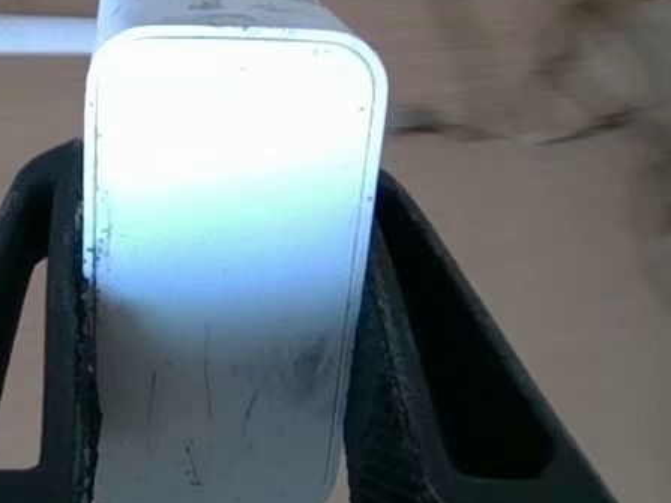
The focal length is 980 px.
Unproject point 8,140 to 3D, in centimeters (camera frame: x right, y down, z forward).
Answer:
(-12.5, -4.3, 36.1)

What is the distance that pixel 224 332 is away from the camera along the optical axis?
0.353 ft

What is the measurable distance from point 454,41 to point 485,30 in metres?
0.036

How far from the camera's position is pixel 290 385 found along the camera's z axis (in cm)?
11.2

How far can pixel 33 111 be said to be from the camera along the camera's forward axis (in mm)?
372

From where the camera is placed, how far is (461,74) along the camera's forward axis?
59.0cm

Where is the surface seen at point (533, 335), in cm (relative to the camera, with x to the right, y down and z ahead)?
(10.4, 4.6, 58.6)

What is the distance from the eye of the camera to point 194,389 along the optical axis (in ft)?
0.360

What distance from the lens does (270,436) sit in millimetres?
114

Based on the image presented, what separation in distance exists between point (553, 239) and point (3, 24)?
0.375 m

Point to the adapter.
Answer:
[230, 269]

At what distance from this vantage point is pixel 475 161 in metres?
0.581

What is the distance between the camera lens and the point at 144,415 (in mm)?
110
